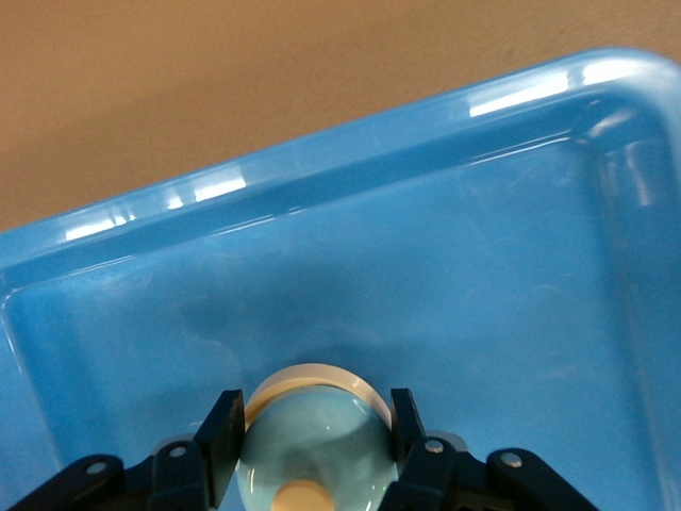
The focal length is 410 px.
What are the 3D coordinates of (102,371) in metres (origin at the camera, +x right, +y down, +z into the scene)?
(-0.119, 0.056, 0.203)

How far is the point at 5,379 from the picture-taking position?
0.666 feet

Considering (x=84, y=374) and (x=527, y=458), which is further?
(x=84, y=374)

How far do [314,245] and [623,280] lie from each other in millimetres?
126

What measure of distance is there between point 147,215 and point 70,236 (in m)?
0.04

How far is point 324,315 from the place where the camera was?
0.18m

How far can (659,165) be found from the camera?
136 millimetres

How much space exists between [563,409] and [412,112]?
5.47 inches

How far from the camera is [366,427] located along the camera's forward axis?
13.3 centimetres

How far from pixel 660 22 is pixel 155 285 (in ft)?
0.76

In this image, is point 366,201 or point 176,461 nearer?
point 176,461

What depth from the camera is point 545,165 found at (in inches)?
6.34

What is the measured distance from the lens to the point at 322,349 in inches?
7.30

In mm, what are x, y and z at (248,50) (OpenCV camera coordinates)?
(-40, -87, 172)

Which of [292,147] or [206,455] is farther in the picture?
[292,147]

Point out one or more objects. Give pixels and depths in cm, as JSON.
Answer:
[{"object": "tray", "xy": [426, 277], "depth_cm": 17.4}, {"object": "bell", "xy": [309, 447], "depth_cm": 12.7}]

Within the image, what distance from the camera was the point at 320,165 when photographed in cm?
14.3

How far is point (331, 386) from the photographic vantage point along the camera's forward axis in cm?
14.0
